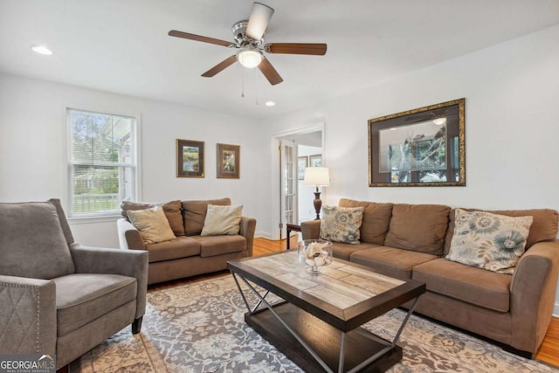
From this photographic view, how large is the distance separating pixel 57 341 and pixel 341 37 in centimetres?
296

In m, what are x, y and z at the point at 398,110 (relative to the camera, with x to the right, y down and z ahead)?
(1.48, -0.95, 3.34)

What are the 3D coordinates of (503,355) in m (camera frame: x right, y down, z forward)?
(1.44, 1.09, 1.73)

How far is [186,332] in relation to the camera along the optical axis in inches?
79.6

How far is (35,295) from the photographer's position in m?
1.31

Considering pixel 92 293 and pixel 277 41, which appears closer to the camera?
pixel 92 293

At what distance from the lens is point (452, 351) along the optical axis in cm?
177

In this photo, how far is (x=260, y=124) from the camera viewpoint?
556 cm

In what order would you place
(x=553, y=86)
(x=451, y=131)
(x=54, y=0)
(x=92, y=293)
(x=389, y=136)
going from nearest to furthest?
(x=92, y=293) < (x=54, y=0) < (x=553, y=86) < (x=451, y=131) < (x=389, y=136)

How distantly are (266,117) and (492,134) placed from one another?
371cm

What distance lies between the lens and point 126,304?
73.5 inches

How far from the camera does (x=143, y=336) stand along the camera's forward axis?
197cm

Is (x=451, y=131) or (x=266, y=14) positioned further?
(x=451, y=131)

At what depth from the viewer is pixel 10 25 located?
2234mm

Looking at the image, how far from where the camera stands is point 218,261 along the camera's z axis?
10.9 feet

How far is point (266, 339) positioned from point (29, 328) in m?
1.32

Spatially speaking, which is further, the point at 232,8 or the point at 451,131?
the point at 451,131

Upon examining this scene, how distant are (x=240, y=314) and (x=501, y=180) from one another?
2.72 meters

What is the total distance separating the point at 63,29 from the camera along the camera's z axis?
228 centimetres

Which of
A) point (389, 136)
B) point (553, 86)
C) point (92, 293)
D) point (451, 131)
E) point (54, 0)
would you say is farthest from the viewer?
point (389, 136)

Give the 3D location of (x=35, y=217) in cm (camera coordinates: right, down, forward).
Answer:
(-182, 23, 200)

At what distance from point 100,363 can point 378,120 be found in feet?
11.9

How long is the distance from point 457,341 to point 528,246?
0.98 meters
